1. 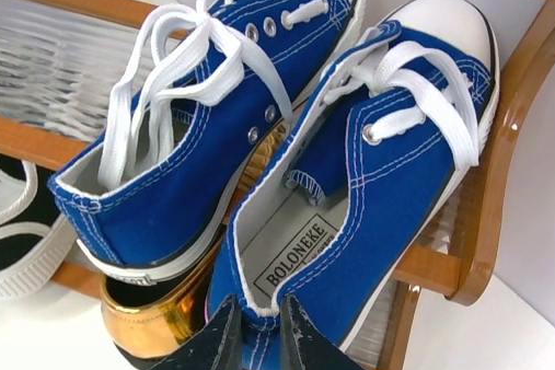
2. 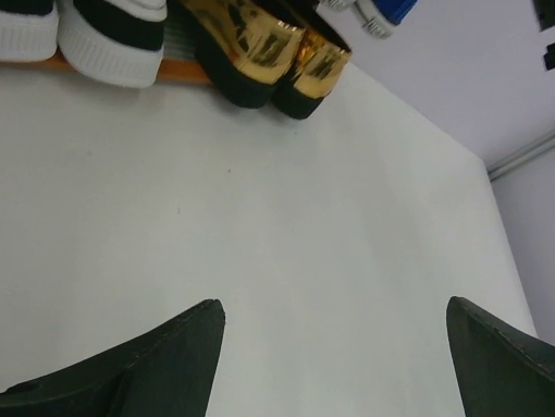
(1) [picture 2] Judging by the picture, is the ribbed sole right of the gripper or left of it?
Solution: left
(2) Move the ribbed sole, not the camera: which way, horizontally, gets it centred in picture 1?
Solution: right
